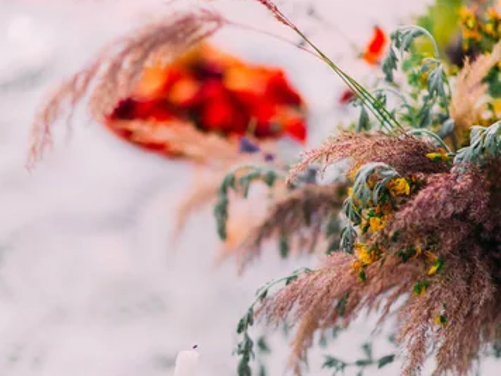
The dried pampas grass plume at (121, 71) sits 52 inches from the camera.
